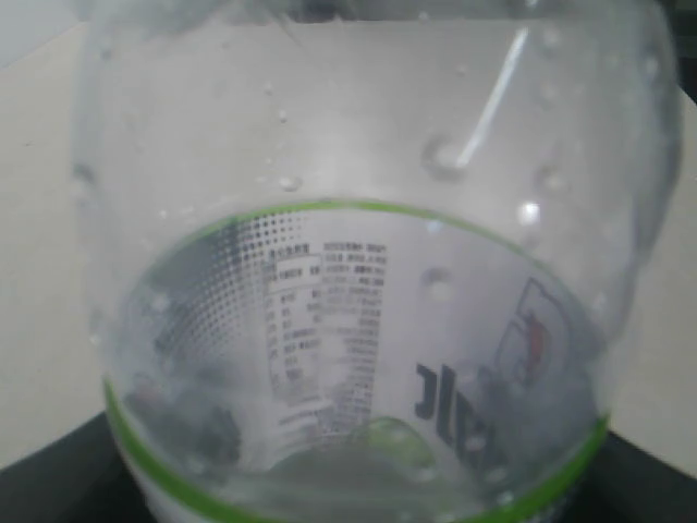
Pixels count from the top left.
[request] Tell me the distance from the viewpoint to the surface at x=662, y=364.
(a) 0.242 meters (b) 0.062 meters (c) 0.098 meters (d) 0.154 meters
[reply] (a)
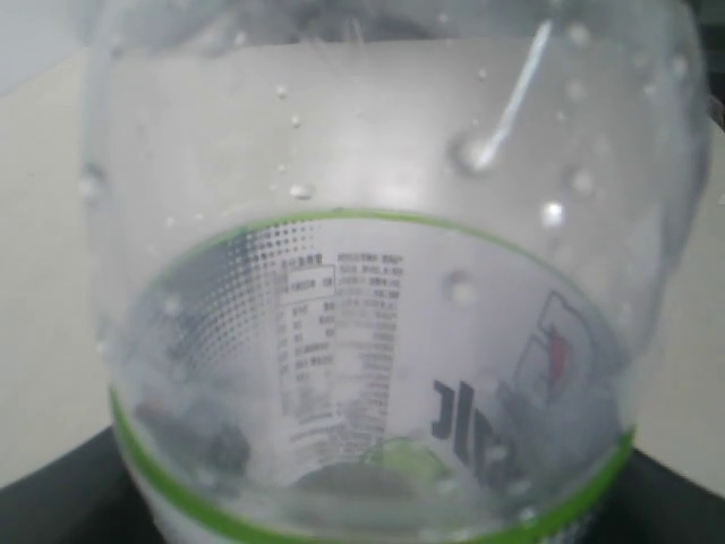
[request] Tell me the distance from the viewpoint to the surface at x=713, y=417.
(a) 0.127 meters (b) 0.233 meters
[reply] (b)
